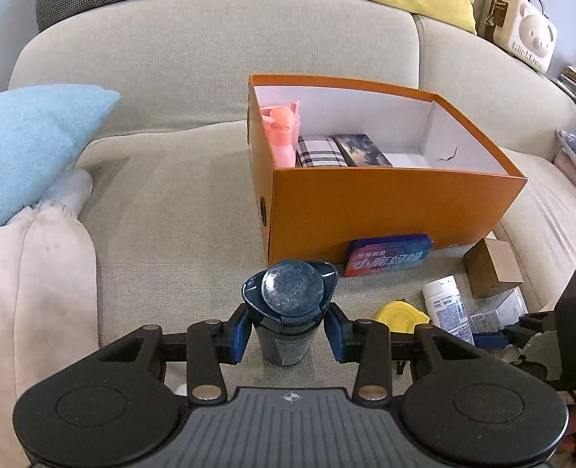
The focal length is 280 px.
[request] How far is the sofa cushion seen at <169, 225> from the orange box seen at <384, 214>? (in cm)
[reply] Looks like 23.5cm.
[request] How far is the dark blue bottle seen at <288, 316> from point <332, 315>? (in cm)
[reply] Looks like 2.2cm.
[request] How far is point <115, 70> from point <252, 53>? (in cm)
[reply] Looks like 27.2cm.
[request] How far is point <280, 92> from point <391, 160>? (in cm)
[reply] Looks like 19.8cm.
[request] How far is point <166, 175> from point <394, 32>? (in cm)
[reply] Looks like 50.1cm.
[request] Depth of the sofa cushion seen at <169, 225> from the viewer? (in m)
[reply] About 0.312m from the camera.
